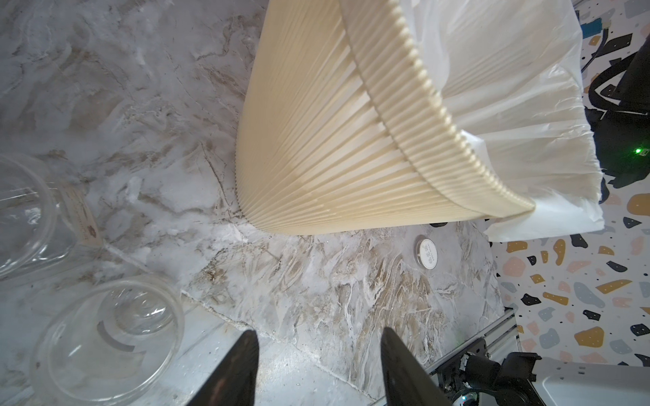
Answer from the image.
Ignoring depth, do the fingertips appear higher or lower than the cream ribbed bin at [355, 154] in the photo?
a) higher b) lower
b

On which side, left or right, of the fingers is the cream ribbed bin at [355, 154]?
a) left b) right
b

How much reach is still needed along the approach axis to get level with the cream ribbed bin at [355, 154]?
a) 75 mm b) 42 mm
b

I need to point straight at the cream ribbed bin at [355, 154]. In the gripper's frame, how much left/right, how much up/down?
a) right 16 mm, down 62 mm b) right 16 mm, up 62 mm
b

